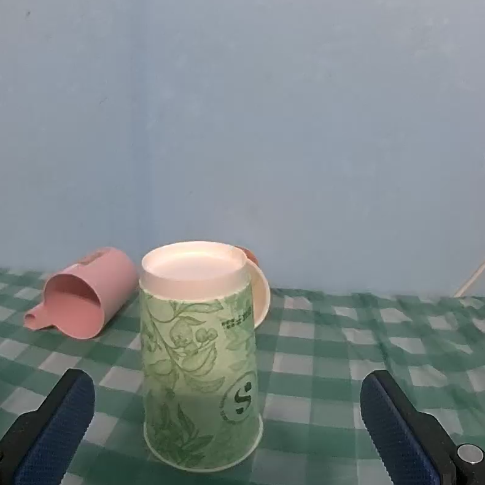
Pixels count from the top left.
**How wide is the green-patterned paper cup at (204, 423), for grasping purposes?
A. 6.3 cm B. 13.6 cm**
A

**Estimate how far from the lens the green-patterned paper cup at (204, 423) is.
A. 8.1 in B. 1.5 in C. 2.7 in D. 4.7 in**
A

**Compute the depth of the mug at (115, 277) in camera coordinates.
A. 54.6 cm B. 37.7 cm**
B

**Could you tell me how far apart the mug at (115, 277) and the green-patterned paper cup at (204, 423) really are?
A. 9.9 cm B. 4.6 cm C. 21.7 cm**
C

